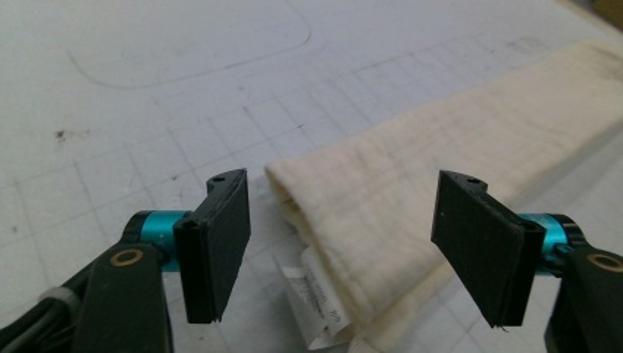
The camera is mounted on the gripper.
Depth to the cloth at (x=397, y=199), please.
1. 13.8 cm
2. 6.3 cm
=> 1
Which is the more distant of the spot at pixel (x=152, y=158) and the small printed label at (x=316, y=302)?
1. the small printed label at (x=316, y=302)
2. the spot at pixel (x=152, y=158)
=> 2
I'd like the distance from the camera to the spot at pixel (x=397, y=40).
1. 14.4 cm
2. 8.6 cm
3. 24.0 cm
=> 3
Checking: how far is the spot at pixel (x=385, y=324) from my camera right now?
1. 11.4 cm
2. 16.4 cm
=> 1
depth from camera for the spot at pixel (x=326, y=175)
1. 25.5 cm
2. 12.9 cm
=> 2
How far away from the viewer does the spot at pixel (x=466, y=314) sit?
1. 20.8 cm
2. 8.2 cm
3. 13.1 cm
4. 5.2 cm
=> 3
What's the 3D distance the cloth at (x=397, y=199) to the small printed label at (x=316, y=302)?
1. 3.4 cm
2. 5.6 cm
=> 2
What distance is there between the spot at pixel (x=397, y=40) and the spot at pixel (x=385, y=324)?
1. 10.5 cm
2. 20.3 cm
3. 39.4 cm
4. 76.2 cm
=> 2
